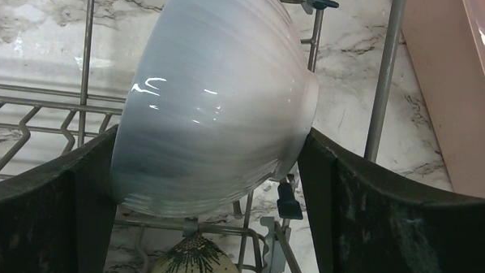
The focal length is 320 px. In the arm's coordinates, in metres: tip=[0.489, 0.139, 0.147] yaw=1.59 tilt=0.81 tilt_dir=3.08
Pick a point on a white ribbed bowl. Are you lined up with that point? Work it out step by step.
White ribbed bowl: pixel (217, 117)
Where the gripper would land if lowered vertically: (215, 132)
Offset right in the picture ~ -0.001 m
Offset up in the picture ~ 0.014 m
Picture right, in the arm's axes = (cos(yaw), sin(yaw)) = (cos(1.59), sin(1.59)) = (-0.019, 1.000)
Picture up, in the arm's axes = (-sin(yaw), cos(yaw)) = (-1.000, -0.019)
Move = offset right * picture right + offset up * picture up = -0.001 * (-0.019, 1.000) + 0.014 * (-1.000, -0.019) = (-0.014, -0.001) m
Goal = tip + move = (0.489, 0.139) + (-0.014, -0.001) = (0.475, 0.138) m
Distance to move = sqrt((-0.014)**2 + (-0.001)**2) = 0.014 m
Lined up (within 0.02 m)? 0.014 < 0.02, so yes
